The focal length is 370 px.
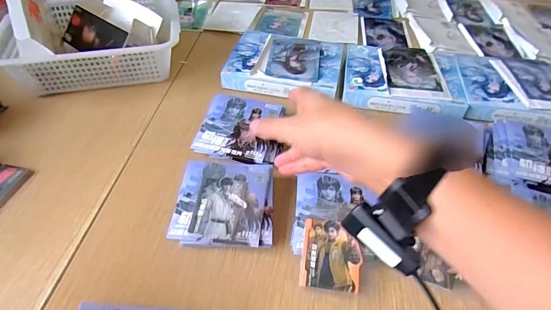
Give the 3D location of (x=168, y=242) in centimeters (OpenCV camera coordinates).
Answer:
(-15.6, 12.8, 53.2)

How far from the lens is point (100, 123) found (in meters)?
0.695

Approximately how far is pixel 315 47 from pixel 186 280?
1.910ft

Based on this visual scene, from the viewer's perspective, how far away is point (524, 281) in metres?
0.235

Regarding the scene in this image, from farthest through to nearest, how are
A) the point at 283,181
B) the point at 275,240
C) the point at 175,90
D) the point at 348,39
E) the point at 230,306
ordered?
1. the point at 348,39
2. the point at 175,90
3. the point at 283,181
4. the point at 275,240
5. the point at 230,306

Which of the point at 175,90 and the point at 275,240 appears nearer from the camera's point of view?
the point at 275,240

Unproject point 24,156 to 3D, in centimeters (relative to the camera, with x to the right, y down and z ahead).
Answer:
(-43.5, 0.3, 63.6)

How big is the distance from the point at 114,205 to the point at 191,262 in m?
0.165

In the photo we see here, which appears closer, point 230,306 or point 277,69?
point 230,306

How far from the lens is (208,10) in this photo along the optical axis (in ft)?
3.371

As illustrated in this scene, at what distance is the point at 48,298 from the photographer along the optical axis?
1.550 feet

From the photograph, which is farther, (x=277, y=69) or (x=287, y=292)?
(x=277, y=69)

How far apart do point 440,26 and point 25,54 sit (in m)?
1.012

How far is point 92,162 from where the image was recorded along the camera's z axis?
2.048 feet

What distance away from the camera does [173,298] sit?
47.5cm

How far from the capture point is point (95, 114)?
71.5 cm

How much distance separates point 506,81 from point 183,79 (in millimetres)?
691

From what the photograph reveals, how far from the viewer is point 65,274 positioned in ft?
1.626

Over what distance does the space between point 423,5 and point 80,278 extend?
112.9 cm

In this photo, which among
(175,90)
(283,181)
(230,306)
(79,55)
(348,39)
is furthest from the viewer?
(348,39)

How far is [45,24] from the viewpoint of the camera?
70.5 cm

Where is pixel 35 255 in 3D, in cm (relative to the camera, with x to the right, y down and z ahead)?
(-33.4, 14.0, 51.0)

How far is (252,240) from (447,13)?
0.955 meters
